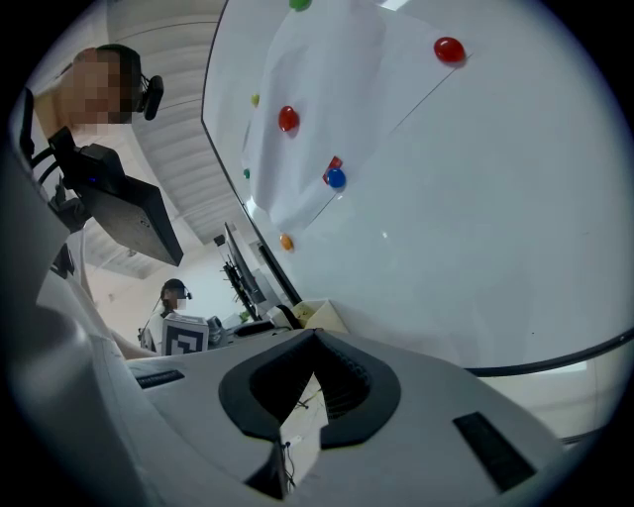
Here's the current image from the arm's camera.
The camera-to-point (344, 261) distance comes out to 19 centimetres.
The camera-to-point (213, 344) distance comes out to 16 centimetres.
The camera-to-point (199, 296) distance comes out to 274 centimetres.
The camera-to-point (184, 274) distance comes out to 275 centimetres.
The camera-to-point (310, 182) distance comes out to 17 centimetres.
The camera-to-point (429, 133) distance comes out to 7 centimetres.
